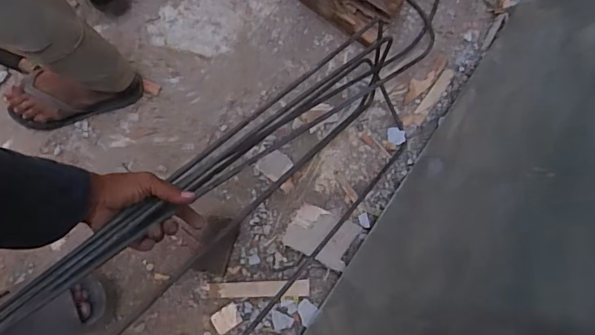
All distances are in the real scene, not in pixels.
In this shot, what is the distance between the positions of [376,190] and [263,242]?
244 mm

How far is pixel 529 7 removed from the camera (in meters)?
1.06

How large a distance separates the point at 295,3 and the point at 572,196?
0.77 m

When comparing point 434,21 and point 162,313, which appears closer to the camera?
point 162,313

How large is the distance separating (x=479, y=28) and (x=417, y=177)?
0.38m

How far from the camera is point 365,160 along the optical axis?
0.96m

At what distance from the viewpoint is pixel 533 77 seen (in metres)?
1.09

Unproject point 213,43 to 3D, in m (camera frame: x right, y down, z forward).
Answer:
(-0.182, -0.267, 1.028)

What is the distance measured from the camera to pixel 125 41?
1032 millimetres

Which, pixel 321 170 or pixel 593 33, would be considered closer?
pixel 321 170

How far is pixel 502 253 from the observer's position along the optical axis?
101.3 cm

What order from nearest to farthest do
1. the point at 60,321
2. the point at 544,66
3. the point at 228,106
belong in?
the point at 60,321 < the point at 228,106 < the point at 544,66

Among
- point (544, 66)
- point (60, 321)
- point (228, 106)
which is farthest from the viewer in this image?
point (544, 66)

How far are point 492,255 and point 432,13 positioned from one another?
0.54m

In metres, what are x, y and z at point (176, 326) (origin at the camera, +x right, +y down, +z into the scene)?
(-0.217, 0.287, 0.859)

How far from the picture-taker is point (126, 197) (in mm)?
530

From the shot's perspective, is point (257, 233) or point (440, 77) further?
point (440, 77)

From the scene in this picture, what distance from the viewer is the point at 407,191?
0.95m

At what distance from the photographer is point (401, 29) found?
1.05 m

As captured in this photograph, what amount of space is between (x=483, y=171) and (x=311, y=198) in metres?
0.38

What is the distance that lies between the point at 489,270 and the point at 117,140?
82.4cm

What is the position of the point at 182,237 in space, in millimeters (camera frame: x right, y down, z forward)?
(-218, 132, 900)

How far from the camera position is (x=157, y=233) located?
20.74 inches
